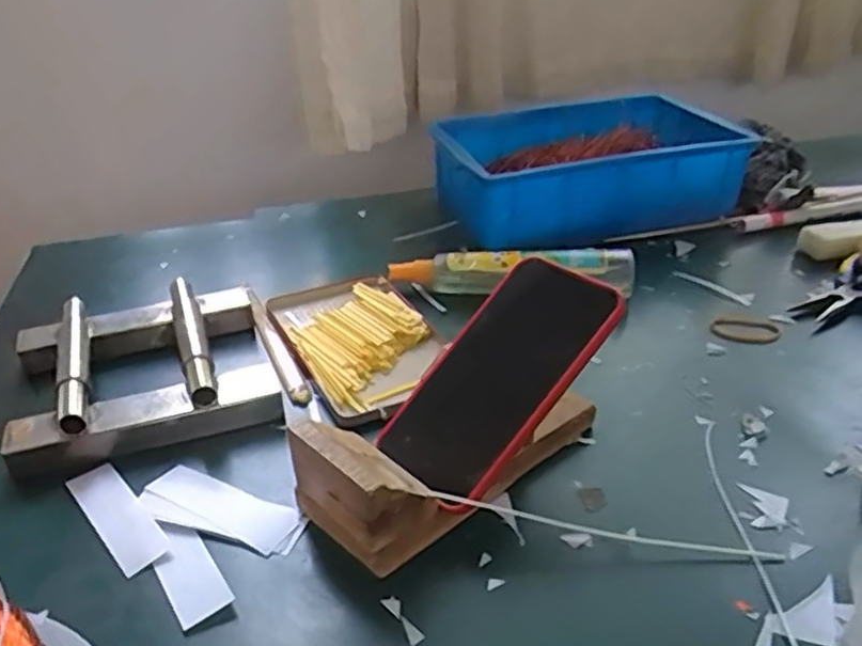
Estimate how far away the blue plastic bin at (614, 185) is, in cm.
79.4
